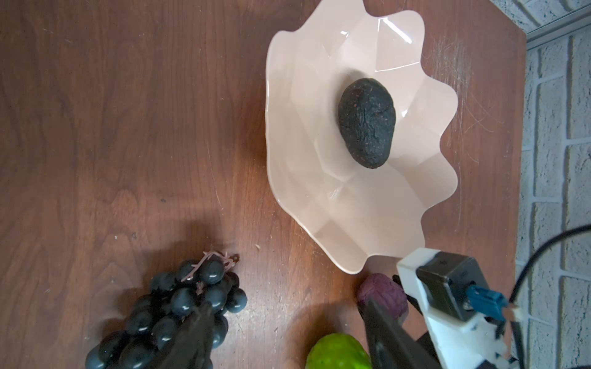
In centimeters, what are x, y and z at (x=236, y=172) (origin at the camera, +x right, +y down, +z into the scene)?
(-5.5, -1.6, 20.7)

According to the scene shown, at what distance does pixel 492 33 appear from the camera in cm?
41.6

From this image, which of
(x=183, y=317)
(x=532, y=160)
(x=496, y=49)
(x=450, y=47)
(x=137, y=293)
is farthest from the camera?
(x=532, y=160)

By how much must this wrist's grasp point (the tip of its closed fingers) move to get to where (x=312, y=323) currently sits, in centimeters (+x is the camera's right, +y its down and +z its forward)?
(2.6, 9.9, 15.5)

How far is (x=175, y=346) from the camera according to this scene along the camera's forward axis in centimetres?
6.8

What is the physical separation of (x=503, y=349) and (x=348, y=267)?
0.425ft

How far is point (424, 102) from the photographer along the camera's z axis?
28.1 cm

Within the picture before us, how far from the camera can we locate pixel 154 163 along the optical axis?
179 millimetres

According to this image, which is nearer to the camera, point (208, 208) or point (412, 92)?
point (208, 208)

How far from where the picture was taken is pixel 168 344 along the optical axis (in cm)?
6.9

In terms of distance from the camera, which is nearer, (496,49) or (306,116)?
(306,116)

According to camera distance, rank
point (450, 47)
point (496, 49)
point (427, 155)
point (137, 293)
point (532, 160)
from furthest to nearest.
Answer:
point (532, 160), point (496, 49), point (450, 47), point (427, 155), point (137, 293)

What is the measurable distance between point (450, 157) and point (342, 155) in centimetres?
24.9

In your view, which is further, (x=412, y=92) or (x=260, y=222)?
(x=412, y=92)

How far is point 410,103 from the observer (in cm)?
28.5

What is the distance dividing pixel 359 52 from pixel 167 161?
0.767ft

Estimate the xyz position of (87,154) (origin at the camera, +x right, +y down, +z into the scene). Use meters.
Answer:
(-0.158, -0.026, 0.161)

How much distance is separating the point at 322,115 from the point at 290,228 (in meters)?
0.12

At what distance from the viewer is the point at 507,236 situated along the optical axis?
45.8cm

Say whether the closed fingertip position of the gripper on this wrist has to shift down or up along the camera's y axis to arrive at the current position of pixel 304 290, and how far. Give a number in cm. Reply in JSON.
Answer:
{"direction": "down", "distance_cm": 5.9}

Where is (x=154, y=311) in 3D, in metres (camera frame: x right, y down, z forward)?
(-0.099, 0.081, 0.149)

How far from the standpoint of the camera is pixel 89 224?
162 millimetres

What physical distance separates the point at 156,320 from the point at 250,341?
0.11 metres

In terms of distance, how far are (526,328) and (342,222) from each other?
62.8cm

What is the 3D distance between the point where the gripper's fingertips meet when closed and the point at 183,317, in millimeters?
98

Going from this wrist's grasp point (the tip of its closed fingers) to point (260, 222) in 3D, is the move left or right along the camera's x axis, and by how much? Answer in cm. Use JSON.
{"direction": "left", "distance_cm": 3.2}

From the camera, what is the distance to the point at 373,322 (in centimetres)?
8.3
